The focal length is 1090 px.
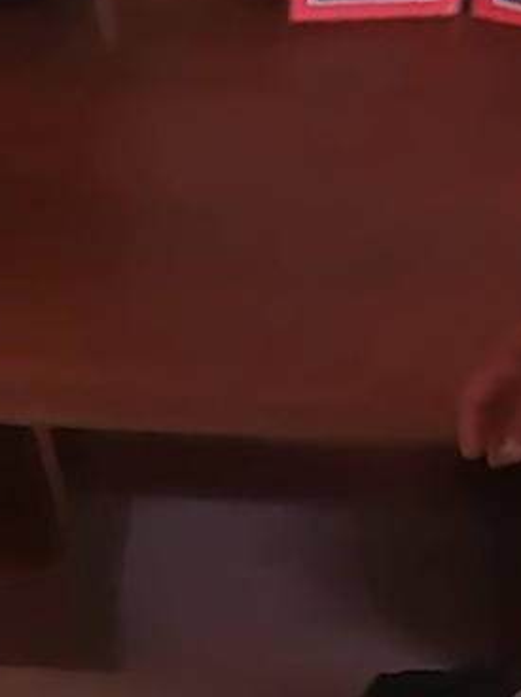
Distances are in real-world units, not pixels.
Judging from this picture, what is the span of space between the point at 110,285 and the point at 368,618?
676 millimetres

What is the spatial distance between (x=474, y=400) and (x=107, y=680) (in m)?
0.848

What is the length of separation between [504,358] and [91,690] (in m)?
0.911

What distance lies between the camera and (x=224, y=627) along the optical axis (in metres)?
1.311

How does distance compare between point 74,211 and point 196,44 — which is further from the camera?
point 196,44

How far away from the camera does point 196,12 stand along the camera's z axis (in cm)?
87.4

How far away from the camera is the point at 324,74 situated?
85.3cm

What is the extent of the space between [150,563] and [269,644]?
178mm

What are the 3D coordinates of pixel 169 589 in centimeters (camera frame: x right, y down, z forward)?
(-11.2, 29.8, 132.6)

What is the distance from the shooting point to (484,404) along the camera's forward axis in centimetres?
60.8

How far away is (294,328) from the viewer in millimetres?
785

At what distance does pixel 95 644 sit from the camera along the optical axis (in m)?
1.319

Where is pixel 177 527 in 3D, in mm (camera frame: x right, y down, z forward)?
(-103, 221, 1330)

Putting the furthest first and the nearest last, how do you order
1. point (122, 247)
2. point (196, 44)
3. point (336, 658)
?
point (336, 658), point (196, 44), point (122, 247)

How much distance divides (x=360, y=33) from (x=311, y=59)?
0.148 feet

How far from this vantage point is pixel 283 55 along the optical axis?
33.71 inches

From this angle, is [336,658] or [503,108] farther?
[336,658]

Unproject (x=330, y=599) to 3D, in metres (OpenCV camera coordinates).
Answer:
(0.085, 0.303, 1.294)

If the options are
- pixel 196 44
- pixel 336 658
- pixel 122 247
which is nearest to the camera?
pixel 122 247

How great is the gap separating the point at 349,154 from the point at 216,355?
193 mm

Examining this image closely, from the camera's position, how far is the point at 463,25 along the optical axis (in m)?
0.869

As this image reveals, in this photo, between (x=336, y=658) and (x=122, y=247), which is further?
(x=336, y=658)

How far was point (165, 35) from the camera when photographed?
0.859 meters
